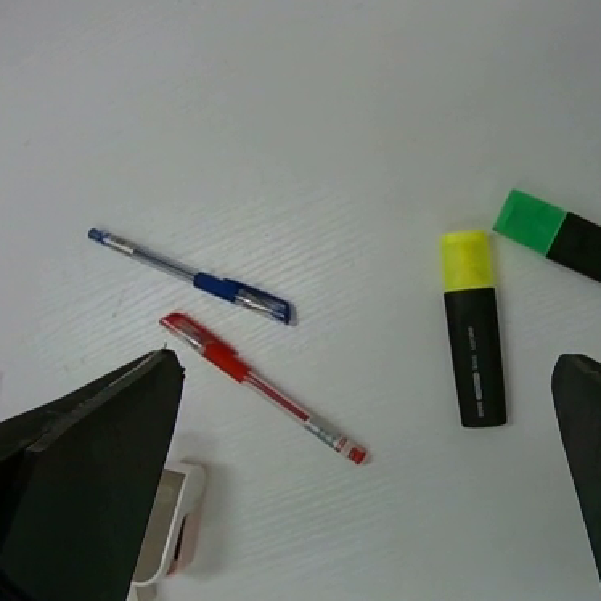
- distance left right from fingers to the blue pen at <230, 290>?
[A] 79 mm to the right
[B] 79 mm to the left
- [B]
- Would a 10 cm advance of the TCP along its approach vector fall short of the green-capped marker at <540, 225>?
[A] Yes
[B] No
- [A]
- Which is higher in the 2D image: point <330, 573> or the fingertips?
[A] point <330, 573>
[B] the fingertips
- [B]
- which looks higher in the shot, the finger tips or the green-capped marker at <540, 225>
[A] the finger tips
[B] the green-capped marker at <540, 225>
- [B]
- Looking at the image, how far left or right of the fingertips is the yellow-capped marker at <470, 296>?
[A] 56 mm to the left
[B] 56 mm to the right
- [B]
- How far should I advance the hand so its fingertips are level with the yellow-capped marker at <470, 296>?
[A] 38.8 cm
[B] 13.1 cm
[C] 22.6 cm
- [B]
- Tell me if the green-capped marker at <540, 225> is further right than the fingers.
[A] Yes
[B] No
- [A]
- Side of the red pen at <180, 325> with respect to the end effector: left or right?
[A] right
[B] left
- [B]
